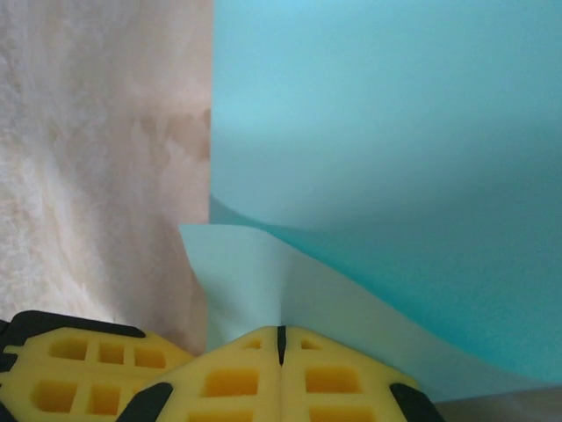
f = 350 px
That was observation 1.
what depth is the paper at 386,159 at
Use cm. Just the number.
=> 7.0
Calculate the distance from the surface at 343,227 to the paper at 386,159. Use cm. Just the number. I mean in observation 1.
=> 1.8
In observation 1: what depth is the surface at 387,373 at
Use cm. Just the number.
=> 6.7
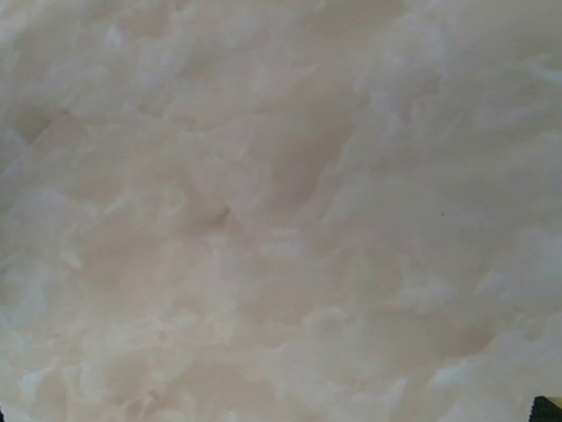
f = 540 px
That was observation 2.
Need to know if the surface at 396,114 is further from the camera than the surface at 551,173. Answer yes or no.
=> Yes
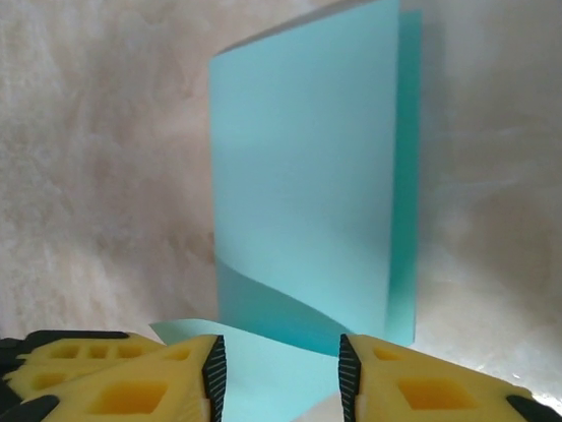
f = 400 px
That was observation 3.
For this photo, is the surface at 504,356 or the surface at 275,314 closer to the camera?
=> surface at 504,356
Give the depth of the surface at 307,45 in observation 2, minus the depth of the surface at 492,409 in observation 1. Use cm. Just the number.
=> 19.1
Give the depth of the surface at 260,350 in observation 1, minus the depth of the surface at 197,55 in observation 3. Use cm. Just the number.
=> -10.1
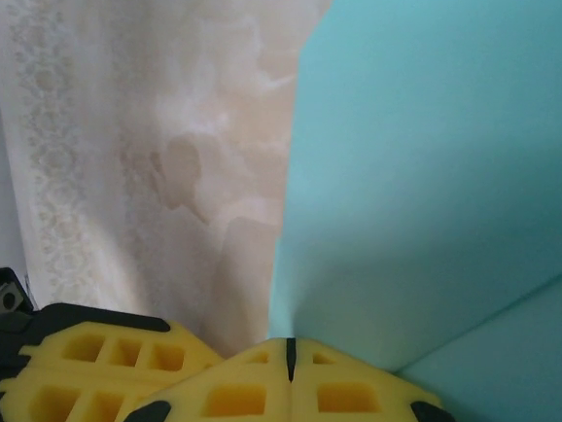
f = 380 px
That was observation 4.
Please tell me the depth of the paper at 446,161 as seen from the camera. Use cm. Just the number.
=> 6.0
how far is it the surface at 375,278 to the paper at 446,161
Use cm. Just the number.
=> 2.7
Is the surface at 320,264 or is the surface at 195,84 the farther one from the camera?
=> surface at 195,84
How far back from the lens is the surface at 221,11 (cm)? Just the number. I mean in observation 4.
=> 10.0
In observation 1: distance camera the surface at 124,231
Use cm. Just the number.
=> 14.9
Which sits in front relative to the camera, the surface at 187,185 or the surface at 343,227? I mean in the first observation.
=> surface at 343,227
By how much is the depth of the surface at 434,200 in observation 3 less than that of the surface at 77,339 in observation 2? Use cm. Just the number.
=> 14.3
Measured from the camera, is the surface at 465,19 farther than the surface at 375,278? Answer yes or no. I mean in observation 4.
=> No
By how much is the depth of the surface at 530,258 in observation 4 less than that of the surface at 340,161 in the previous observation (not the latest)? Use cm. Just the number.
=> 8.1
